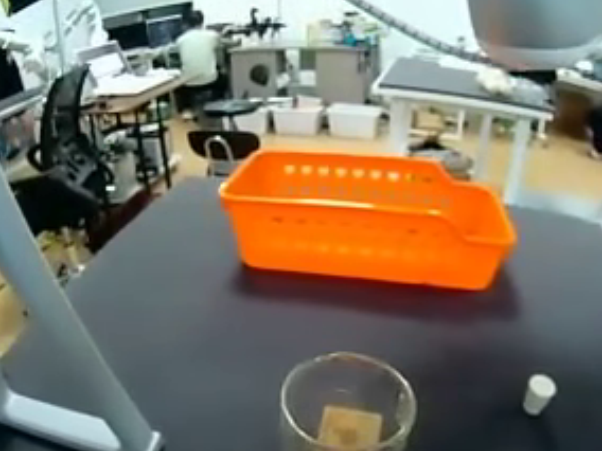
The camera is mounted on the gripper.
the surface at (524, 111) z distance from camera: 151 cm
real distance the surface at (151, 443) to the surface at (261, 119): 363 cm
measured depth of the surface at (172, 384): 33 cm
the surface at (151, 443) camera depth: 26 cm
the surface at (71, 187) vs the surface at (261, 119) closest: The surface at (71, 187)
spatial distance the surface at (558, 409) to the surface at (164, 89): 203 cm
